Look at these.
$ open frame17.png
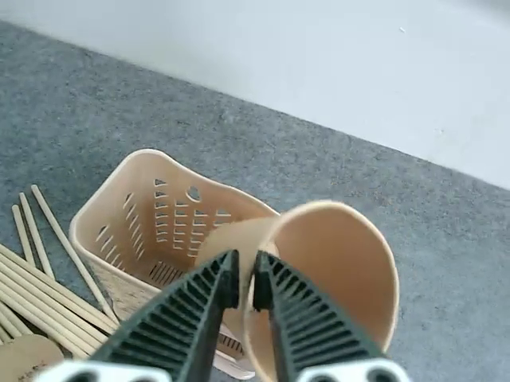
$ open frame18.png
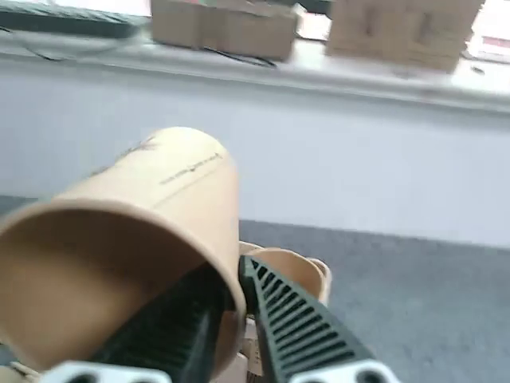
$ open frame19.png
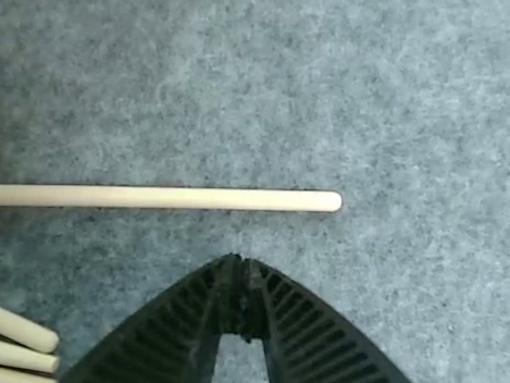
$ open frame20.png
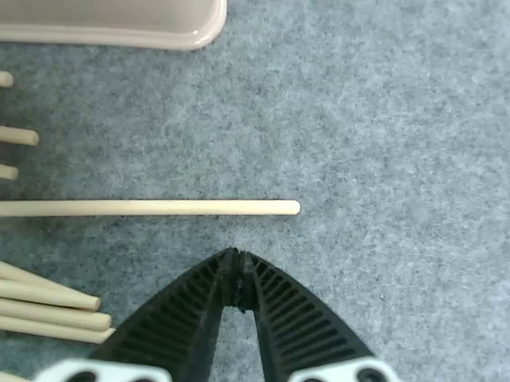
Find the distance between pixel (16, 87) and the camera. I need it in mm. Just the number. 143
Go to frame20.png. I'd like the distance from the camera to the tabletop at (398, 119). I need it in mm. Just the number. 151
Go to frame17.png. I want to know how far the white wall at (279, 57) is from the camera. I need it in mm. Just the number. 426
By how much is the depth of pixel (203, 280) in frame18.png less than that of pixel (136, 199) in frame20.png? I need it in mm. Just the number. 29
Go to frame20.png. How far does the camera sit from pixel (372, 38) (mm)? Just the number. 156
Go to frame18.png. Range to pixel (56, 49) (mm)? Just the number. 468
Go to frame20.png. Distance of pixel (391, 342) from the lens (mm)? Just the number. 137
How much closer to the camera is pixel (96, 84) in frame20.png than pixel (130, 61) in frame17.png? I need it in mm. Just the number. 329
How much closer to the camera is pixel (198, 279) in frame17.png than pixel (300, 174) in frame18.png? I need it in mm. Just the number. 453
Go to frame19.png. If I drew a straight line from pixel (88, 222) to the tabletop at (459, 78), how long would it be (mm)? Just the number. 118
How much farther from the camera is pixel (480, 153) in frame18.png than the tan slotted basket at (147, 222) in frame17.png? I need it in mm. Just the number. 243
